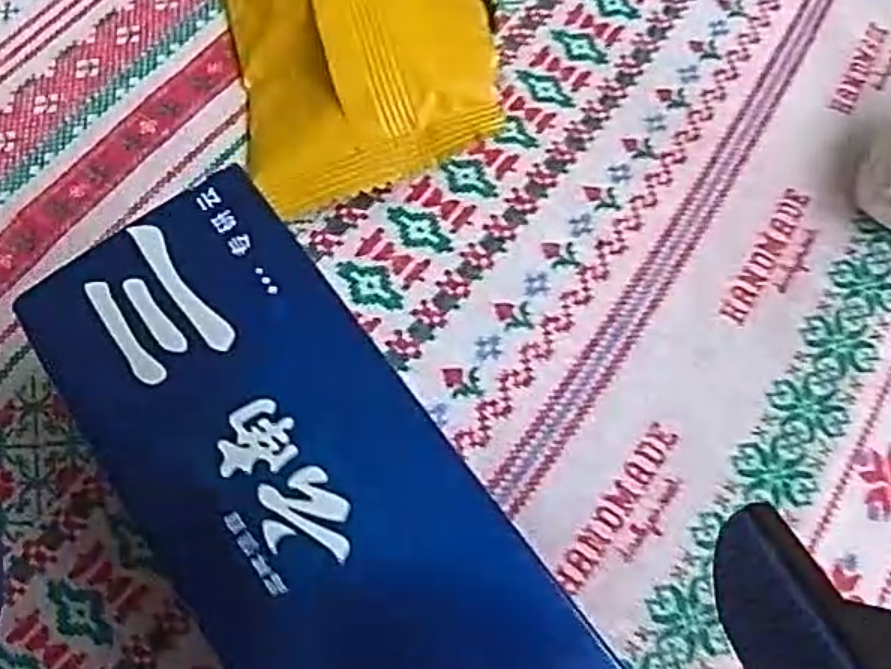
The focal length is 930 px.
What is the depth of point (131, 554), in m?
0.166
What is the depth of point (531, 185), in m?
0.208
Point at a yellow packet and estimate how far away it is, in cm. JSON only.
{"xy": [365, 24], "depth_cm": 20.1}
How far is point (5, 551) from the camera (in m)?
0.165
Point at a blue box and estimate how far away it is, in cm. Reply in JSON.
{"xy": [350, 549], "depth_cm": 11.4}
